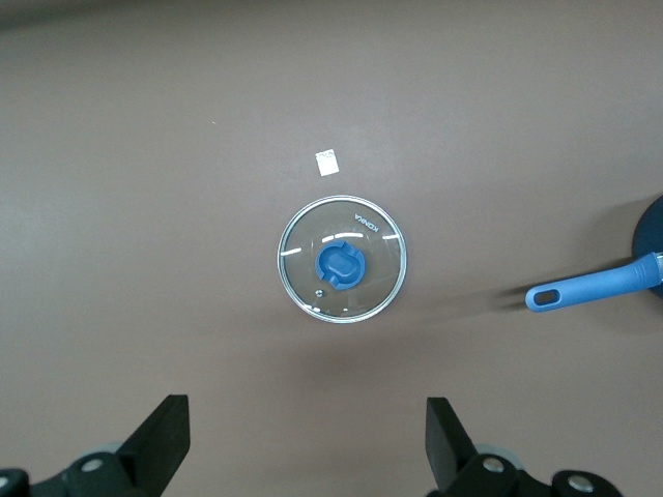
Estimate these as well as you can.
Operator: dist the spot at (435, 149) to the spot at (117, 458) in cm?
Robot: 49.3
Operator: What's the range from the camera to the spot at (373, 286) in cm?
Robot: 54.2
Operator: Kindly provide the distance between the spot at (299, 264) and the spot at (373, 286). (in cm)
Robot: 10.4
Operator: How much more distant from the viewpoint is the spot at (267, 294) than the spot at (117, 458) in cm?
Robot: 44.5
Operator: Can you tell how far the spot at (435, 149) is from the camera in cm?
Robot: 52.1
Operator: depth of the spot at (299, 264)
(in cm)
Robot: 54.5
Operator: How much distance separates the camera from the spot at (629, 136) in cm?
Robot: 50.6
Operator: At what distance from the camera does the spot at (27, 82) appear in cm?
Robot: 54.3
